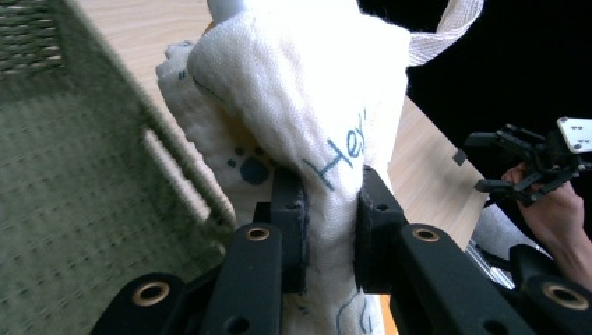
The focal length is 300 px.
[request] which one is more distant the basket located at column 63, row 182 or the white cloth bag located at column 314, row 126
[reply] As for the basket located at column 63, row 182 and the white cloth bag located at column 314, row 126, the farther away is the basket.
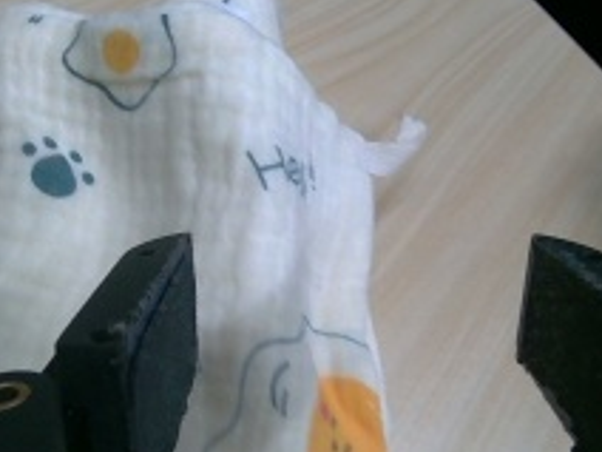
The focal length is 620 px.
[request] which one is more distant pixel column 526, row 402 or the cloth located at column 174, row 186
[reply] As for pixel column 526, row 402 and the cloth located at column 174, row 186, the farther away is pixel column 526, row 402.
